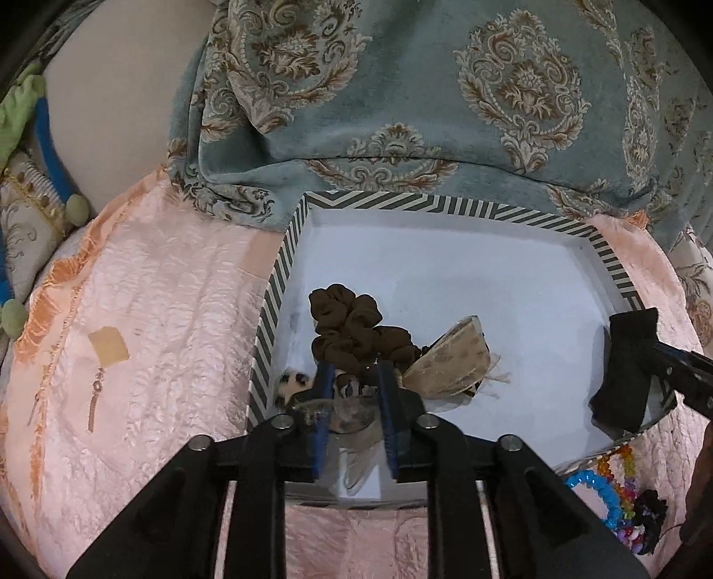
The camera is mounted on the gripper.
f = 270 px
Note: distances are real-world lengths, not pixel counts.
If I drew a straight line from point (428, 92) to point (311, 244), how long would it be? Tell me briefly.
=> Somewhere around 0.228 m.
If I drew a straight line from point (491, 207) to point (346, 364), how long would it be? Tell me briefly.
=> Somewhere around 0.197 m.
If I drew a straight line from point (202, 336) to point (301, 430), how long would it be? Tell me briefly.
=> Somewhere around 0.129 m.
In this image, is point (346, 364) over 0.079 m away from the camera? Return a boolean.
=> True
How far is point (428, 92) from me, looking through this camera? Tell me briefly.
=> Looks like 0.242 m.
